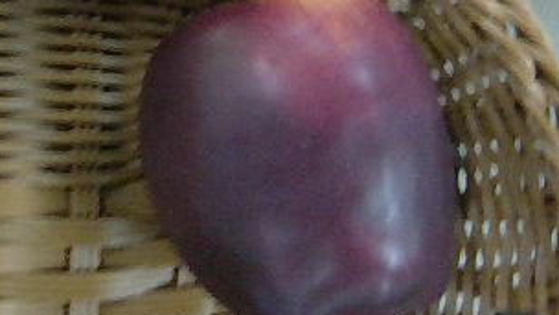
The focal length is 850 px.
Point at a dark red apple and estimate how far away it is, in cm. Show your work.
Location: (298, 148)
Opposite edges: (152, 202), (443, 121)
Size in pixels = √((443 − 152)² + (202 − 121)²) = 302 px
Actual size ≈ 7.6 cm
Distance from the camera = focal length × actual size / size in pixels = 850 × 7.6 / 302 = 21.4 cm
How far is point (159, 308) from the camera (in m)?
0.24
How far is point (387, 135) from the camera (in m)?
0.20
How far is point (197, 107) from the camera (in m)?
0.20
